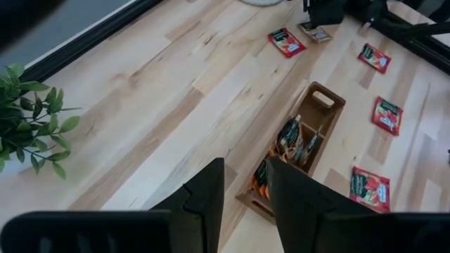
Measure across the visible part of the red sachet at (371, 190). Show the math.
True size ≈ 7.6 cm
Opposite edges: (351, 183), (389, 197)
Apparent size = √((389 - 351)² + (197 - 183)²) = 40 px
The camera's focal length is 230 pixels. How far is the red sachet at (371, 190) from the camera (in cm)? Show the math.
Depth = focal length · true size / apparent size = 230 · 7.6 / 40 = 43.7 cm
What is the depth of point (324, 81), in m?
0.50
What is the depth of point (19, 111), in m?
0.25
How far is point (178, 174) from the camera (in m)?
0.36
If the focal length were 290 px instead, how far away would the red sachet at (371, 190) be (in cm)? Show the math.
Depth = focal length · true size / apparent size = 290 · 7.6 / 40 = 55.1 cm
